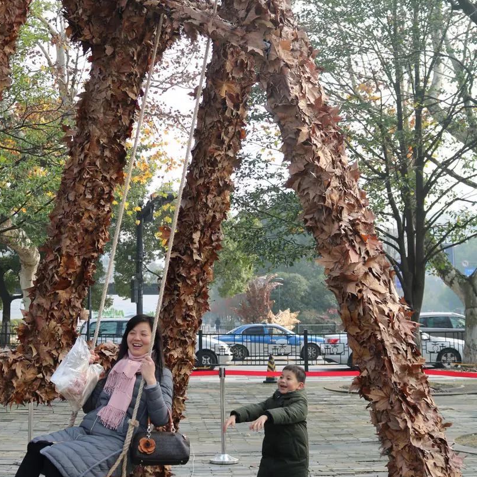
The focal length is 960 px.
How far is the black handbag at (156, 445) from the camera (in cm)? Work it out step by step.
Opposite edges: (129, 449), (190, 447)
Actual size ≈ 31.3 cm
Size in pixels = sqrt((190 - 129)^2 + (449 - 447)^2) = 61 px
Distance from the camera = focal length * actual size / size in pixels = 960 * 31.3 / 61 = 492.6 cm
